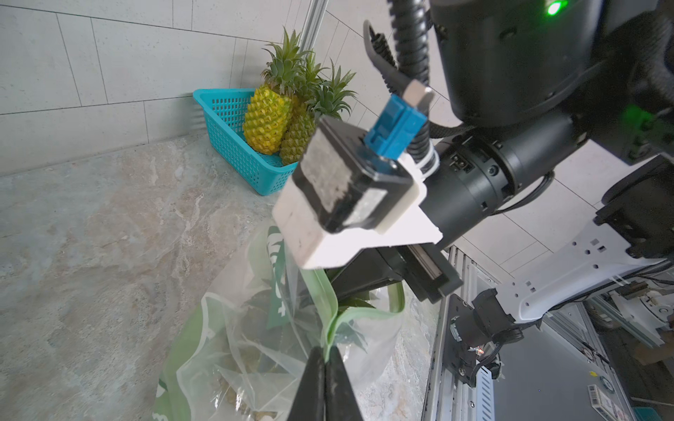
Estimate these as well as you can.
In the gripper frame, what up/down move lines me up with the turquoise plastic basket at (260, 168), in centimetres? Move the gripper 3.6 centimetres down.
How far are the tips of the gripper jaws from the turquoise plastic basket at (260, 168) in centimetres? My estimate: 41.9 centimetres.
